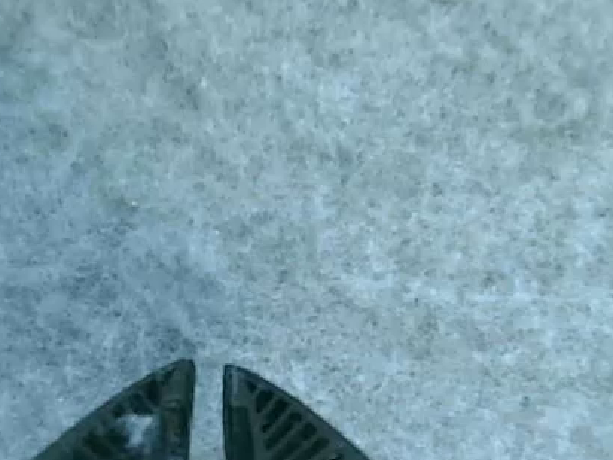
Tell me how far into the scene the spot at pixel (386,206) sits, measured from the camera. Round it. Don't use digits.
fourteen centimetres
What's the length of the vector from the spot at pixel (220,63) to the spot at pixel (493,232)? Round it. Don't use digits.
seven centimetres
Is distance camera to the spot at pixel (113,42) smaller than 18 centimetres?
yep
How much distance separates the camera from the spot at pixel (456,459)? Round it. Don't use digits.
fourteen centimetres
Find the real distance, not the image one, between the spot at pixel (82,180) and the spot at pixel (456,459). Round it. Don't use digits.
nine centimetres
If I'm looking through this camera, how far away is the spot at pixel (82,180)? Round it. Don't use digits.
thirteen centimetres
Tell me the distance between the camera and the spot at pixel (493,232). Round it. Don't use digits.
fifteen centimetres
